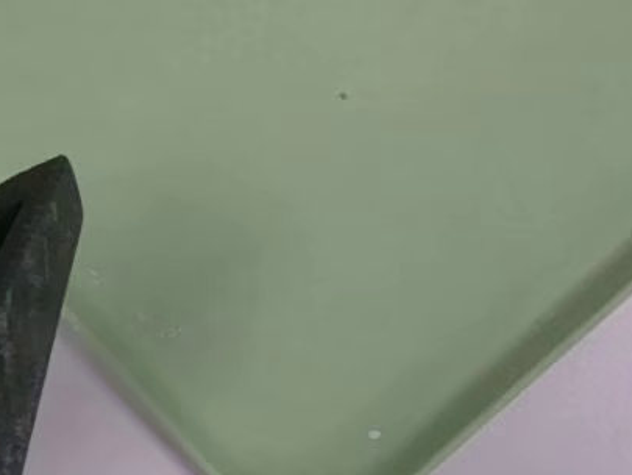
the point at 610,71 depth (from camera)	26cm.
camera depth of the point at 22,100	26cm.
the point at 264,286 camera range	26cm.
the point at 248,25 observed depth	26cm.
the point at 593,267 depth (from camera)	27cm.
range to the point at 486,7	26cm.
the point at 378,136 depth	26cm.
